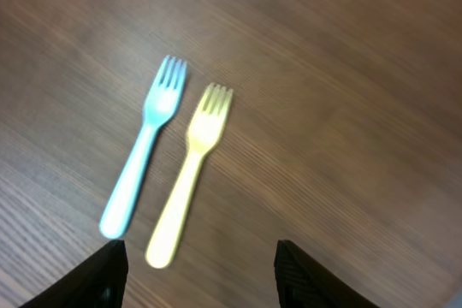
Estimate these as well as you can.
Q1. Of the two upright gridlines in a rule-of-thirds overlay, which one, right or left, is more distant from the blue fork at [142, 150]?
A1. right

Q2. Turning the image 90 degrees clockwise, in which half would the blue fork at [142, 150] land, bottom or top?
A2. top

